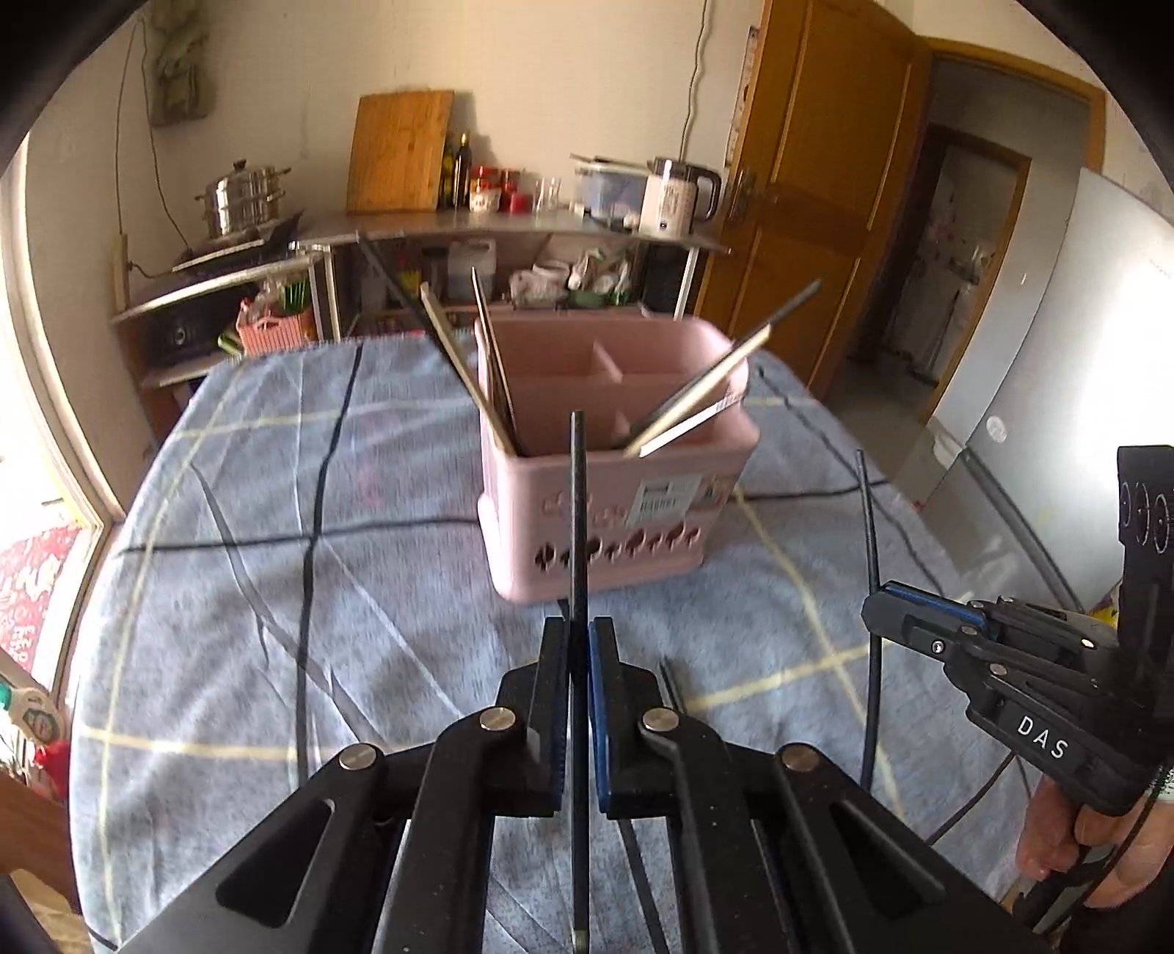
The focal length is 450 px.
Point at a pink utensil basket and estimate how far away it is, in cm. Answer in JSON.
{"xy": [654, 508], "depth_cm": 24.9}
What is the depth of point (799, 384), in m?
0.55
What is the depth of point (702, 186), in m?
0.99
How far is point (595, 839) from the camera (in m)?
0.18
